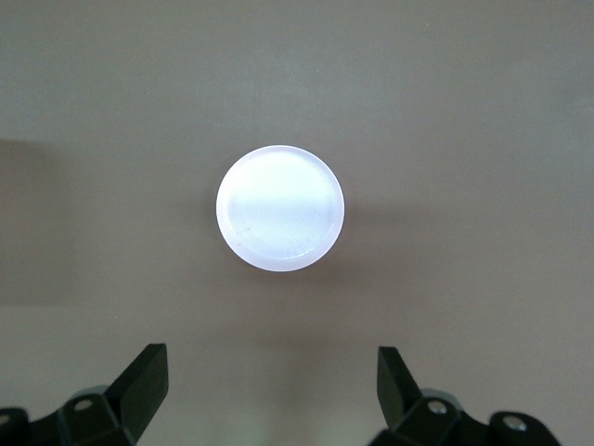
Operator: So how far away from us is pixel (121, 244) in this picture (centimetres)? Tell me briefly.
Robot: Looks like 54.9 cm.
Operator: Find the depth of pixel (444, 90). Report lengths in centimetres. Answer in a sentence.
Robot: I'd say 50.1 cm.
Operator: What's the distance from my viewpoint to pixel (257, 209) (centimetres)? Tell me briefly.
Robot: Maybe 53.2 cm.
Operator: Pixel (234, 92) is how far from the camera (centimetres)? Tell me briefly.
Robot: 50.3 cm or so.
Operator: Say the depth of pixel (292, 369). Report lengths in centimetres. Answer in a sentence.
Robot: The depth is 59.2 cm.
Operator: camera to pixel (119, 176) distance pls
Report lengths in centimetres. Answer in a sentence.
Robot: It's roughly 52.8 cm from the lens.
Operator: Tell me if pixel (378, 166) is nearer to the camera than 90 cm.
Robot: Yes.
